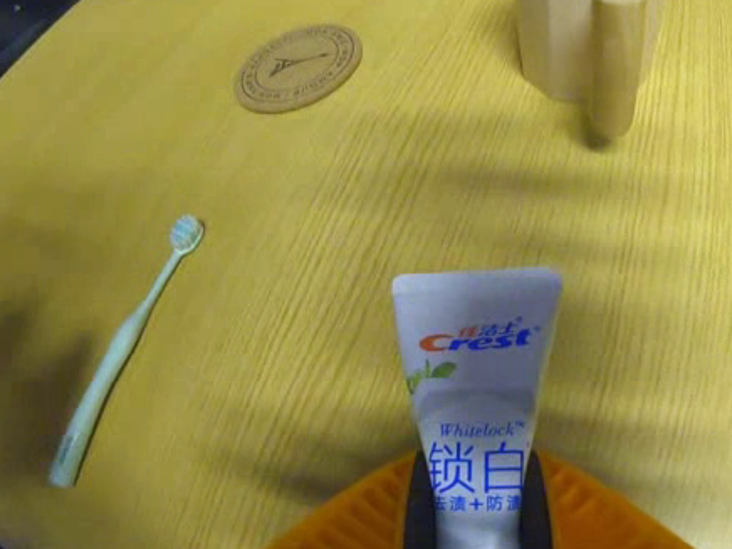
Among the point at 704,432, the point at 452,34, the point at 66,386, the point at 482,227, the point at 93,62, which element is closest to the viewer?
the point at 704,432

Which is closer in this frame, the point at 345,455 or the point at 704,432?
the point at 704,432

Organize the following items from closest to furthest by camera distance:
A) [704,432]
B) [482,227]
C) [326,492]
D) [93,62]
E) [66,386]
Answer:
[704,432] < [326,492] < [482,227] < [66,386] < [93,62]

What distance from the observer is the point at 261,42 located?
1.239 ft

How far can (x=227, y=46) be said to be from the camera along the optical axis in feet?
1.281

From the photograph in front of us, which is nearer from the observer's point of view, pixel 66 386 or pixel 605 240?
pixel 605 240

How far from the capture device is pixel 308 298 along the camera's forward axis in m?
0.257

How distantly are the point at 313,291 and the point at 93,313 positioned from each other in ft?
0.490

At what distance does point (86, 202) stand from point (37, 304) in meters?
0.090

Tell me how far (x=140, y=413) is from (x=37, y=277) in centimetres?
15.7

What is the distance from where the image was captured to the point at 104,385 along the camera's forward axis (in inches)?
10.57

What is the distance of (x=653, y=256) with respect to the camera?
8.30 inches

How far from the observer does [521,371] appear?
5.33 inches

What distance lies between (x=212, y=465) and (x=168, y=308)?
0.099 m

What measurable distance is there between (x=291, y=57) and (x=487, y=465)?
1.089 feet

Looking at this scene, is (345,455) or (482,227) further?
(482,227)

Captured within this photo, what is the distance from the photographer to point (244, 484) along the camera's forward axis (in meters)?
0.224

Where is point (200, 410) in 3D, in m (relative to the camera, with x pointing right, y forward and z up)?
(-0.082, 0.248, -0.075)

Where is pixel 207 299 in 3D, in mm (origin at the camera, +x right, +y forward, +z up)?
(-84, 276, -16)

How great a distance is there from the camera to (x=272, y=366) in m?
0.246

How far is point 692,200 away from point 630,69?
0.079 m

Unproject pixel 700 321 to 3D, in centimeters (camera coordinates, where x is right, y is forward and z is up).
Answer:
(13.6, 19.1, -2.6)

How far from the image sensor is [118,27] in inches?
19.16
